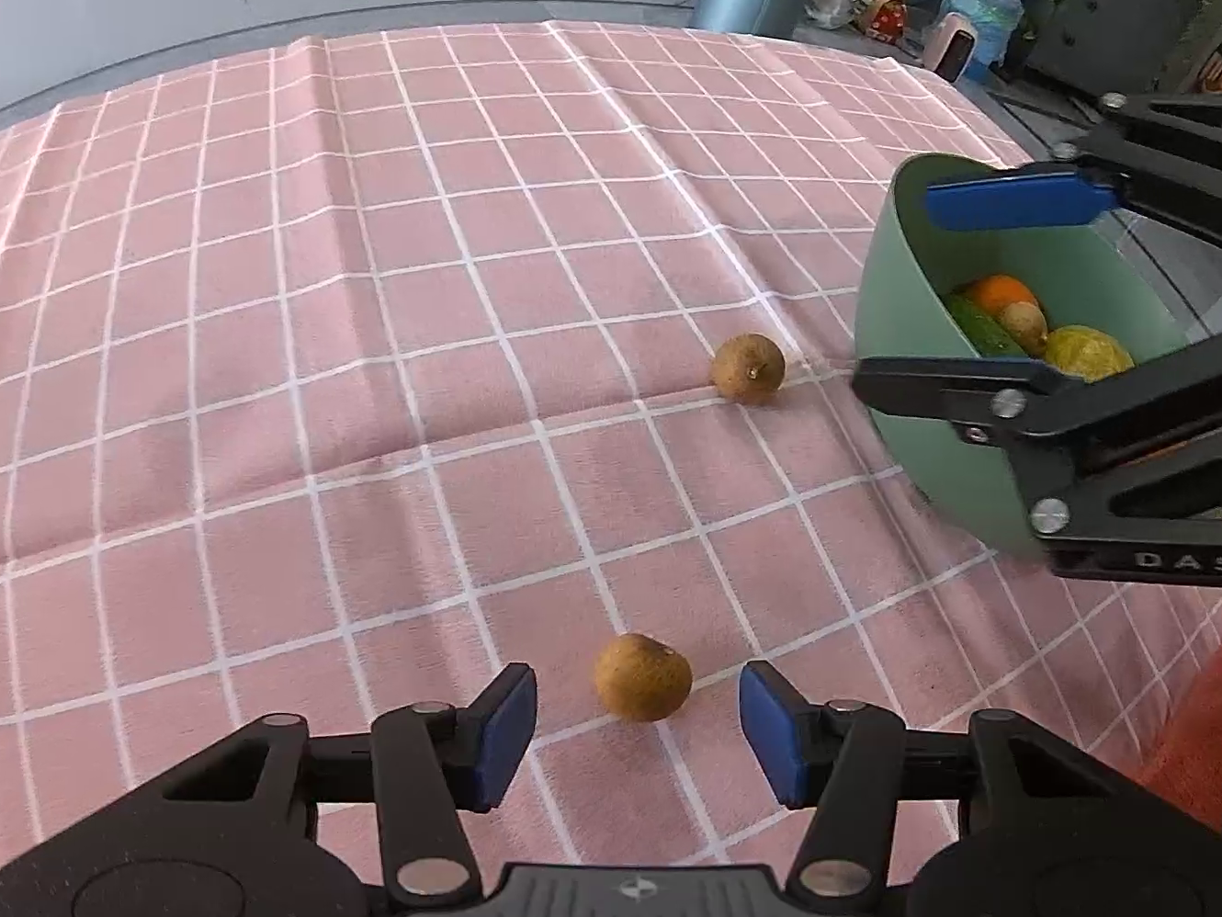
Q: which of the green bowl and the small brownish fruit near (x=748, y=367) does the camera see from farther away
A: the green bowl
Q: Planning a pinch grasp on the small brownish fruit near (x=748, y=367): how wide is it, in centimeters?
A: 2.7 cm
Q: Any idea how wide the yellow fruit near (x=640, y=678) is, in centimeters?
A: 2.6 cm
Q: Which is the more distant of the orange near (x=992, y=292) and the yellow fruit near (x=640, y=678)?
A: the orange
